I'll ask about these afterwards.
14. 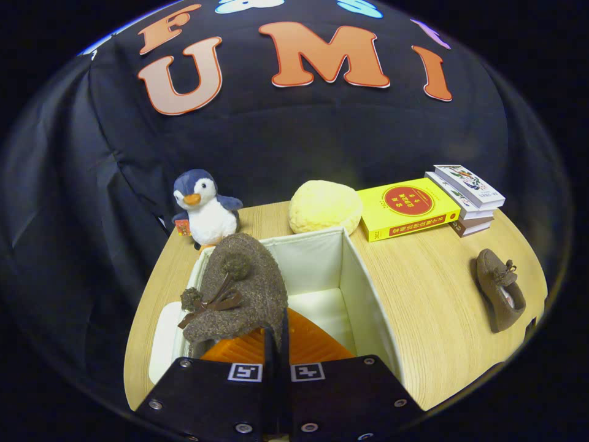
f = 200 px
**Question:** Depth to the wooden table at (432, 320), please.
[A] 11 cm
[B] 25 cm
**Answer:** B

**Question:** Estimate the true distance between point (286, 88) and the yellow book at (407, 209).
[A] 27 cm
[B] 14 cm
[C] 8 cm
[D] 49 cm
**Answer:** D

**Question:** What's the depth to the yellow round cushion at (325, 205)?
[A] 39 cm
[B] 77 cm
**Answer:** A

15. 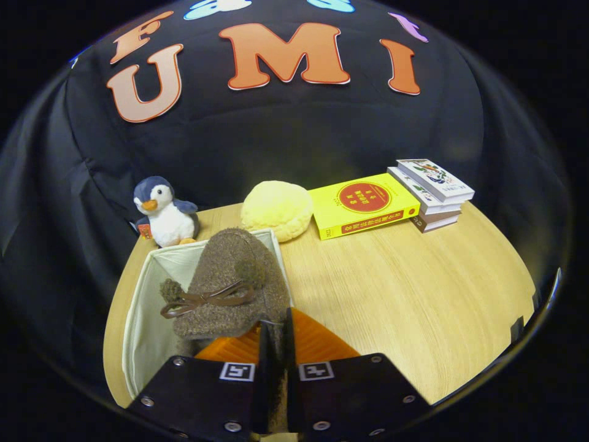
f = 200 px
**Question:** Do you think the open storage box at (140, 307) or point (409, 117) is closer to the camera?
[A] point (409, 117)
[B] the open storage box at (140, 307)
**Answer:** B

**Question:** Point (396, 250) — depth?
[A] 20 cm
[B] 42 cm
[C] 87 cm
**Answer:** B

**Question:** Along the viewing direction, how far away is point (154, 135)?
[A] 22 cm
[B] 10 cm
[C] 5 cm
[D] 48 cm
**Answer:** D

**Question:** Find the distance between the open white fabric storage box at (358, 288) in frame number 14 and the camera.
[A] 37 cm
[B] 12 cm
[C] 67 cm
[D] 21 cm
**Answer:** D

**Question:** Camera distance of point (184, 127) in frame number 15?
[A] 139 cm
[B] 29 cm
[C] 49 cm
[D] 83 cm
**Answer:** C

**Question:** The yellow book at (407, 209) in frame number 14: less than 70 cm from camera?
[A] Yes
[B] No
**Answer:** A

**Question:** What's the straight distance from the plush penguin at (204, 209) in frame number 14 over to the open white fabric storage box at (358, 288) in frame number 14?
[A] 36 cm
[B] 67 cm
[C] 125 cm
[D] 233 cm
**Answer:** A

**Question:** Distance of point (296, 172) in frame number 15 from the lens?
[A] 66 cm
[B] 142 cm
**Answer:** A

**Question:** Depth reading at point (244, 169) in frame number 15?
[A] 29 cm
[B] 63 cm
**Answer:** B

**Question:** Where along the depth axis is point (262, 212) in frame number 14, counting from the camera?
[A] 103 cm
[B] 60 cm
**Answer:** B

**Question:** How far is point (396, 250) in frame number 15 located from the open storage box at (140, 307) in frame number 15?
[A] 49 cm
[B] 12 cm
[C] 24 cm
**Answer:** A

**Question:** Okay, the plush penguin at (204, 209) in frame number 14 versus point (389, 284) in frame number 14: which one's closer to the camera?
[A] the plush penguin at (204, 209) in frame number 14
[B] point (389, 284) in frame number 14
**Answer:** B

